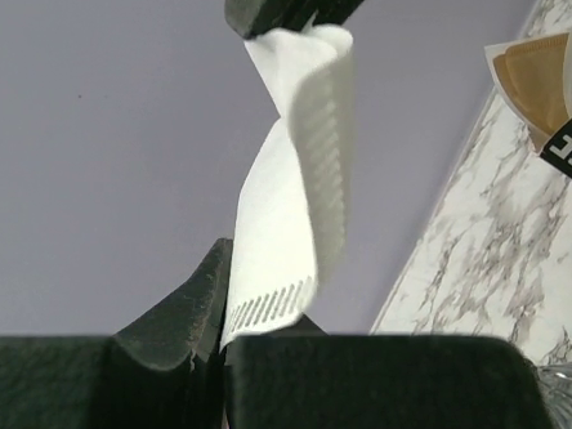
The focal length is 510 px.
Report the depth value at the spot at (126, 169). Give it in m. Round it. Roughly 0.62 m.
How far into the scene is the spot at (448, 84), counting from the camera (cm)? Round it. Roughly 76 cm.
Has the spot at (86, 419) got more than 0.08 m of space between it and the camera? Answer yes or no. No.
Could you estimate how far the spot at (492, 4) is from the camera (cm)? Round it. Roughly 78 cm.
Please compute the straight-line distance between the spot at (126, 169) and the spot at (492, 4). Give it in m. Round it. Roughly 0.61 m.
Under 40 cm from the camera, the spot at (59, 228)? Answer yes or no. No.
